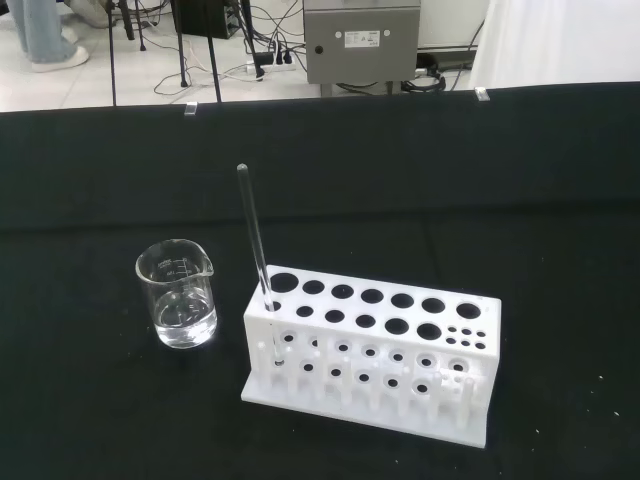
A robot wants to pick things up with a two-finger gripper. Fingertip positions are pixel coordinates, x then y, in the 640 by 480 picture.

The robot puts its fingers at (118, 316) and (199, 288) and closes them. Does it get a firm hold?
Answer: No

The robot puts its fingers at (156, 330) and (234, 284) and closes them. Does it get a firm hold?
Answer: No

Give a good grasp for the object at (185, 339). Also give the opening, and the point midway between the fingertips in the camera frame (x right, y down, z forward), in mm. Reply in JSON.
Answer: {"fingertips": [[131, 293], [221, 271]], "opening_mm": 90, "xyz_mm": [-148, 42, 620]}

